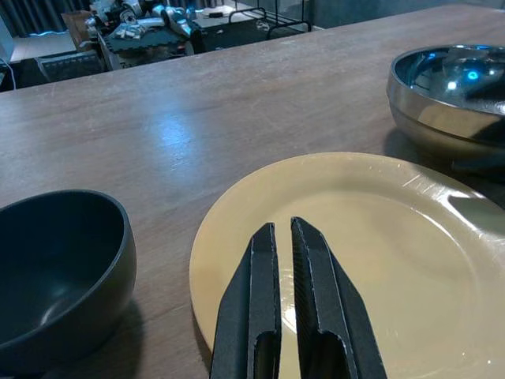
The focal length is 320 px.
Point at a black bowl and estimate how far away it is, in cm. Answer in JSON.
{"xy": [55, 272], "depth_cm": 19.1}
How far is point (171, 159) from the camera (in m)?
0.313
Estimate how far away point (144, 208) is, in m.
0.258
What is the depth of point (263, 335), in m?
0.065
